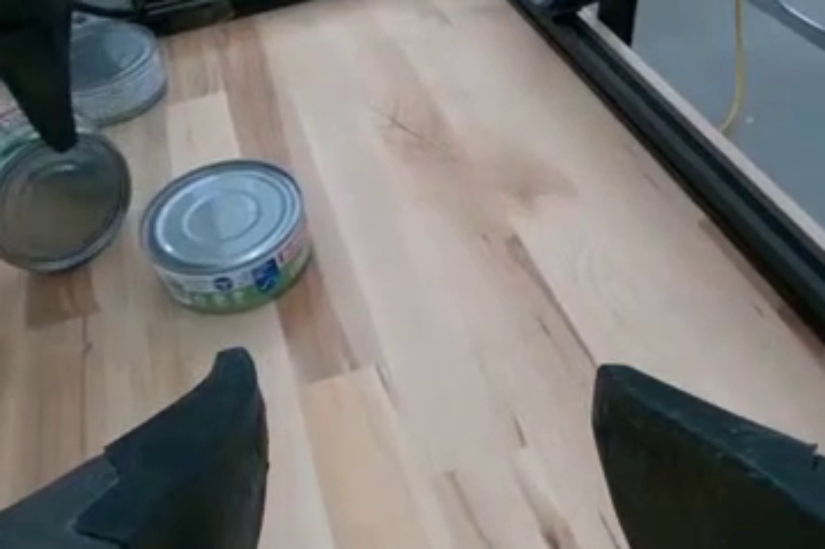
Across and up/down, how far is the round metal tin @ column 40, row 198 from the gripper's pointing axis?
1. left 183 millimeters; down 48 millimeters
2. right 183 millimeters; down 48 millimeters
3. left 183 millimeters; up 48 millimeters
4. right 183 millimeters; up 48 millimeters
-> 1.
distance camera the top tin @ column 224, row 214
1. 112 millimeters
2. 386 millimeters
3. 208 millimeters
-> 2.
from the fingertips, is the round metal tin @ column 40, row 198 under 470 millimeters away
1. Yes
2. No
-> 1.
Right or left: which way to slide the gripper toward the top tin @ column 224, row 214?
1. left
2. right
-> 1.
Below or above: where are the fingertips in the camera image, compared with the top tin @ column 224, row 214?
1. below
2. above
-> 1.
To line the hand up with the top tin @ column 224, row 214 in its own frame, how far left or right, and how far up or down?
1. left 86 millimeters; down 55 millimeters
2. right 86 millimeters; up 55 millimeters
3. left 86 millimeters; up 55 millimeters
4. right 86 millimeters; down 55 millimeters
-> 1.
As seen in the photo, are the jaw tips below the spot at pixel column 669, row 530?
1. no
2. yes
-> 1.
